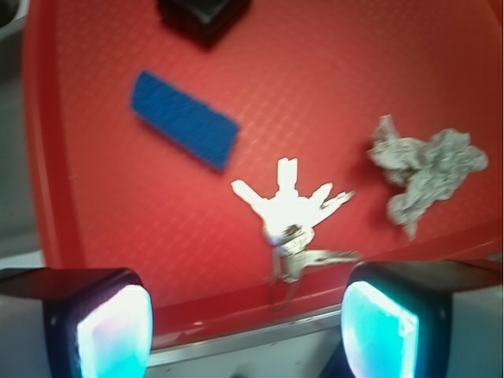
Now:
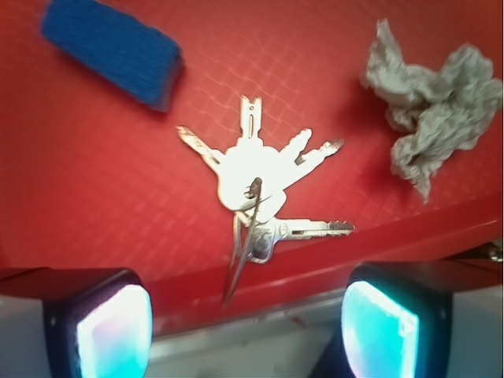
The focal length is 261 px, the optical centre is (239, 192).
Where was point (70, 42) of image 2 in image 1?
[158, 118]
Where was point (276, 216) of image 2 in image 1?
[305, 247]
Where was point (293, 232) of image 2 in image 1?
[317, 260]
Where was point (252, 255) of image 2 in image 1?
[287, 276]
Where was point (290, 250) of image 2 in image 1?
[314, 272]
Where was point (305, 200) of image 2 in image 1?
[326, 235]
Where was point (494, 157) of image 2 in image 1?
[467, 202]
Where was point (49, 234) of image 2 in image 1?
[130, 260]
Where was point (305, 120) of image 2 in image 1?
[327, 176]
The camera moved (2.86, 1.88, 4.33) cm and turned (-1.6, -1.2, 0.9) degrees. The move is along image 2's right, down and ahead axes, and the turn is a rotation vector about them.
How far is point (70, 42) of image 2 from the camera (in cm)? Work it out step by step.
In image 1: (158, 118)
Lens distortion: too large to triangulate
Depth by eye ~ 10.4 cm
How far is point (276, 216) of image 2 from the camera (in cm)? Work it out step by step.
In image 1: (305, 247)
Lens distortion: small
With the camera's turn undone = (305, 247) rotated by (1.6, 1.2, -0.9) degrees = (311, 239)
Disparity in x = 311 - 276 = 35 px
Pixels from centre = 311 - 239 = 72 px
Depth = (focal length * move right - pixels from centre * move ahead) / disparity = (261 * 2.86 - 72 * 4.33) / 35 = (746.46 - 311.76) / 35 = 434.7 / 35 = 12.4 cm
